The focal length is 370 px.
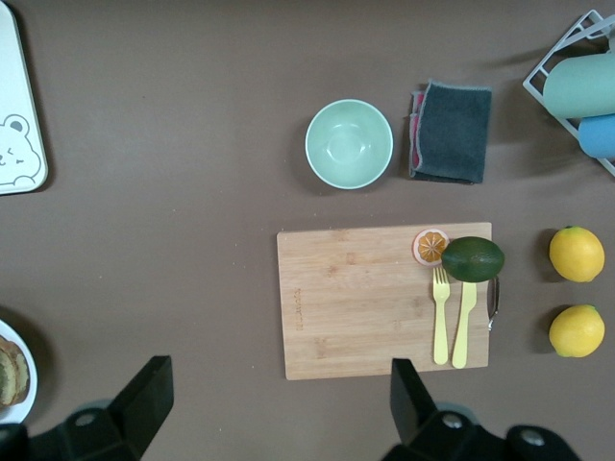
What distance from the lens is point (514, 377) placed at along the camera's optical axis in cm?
61.3

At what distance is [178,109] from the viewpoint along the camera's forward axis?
54.3 cm

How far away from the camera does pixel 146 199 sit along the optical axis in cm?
56.0

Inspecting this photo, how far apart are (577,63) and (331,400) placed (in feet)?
1.959

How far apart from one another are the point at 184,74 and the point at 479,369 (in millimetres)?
652

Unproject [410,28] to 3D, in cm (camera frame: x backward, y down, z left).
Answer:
(-53.6, -29.6, -14.6)

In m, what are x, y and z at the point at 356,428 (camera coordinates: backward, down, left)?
(-0.620, 0.330, -0.077)

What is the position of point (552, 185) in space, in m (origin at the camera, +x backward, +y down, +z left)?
(-0.572, -0.072, -0.376)

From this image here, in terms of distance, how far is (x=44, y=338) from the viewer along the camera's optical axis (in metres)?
0.585

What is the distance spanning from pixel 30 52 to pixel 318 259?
51.1cm

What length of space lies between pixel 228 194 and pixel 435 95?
0.337m

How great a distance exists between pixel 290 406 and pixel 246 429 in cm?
8.4

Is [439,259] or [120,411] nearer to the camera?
[120,411]

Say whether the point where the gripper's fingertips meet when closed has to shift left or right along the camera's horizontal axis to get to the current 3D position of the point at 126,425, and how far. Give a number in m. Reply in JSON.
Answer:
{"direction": "left", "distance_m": 0.046}

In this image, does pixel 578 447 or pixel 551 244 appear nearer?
pixel 551 244

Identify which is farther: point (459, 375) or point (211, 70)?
point (459, 375)

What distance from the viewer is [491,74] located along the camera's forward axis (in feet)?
1.795

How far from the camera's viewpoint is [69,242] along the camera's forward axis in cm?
56.5

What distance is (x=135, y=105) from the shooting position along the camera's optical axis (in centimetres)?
54.1

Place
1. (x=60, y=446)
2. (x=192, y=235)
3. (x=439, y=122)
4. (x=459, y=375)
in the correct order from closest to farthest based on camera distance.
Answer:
(x=60, y=446) < (x=439, y=122) < (x=192, y=235) < (x=459, y=375)

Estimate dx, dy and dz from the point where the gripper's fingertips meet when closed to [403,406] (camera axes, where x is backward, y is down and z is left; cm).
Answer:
(3.5, 0.1, -4.3)

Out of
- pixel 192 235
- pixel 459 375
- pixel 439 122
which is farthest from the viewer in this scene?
pixel 459 375

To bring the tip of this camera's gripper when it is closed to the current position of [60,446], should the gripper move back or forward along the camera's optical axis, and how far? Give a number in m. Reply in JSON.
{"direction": "back", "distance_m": 0.067}

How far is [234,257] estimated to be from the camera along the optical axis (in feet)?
1.888

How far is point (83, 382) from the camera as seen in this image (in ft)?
1.959

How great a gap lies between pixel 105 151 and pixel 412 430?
57.7 cm

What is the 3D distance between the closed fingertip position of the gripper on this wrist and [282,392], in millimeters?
489
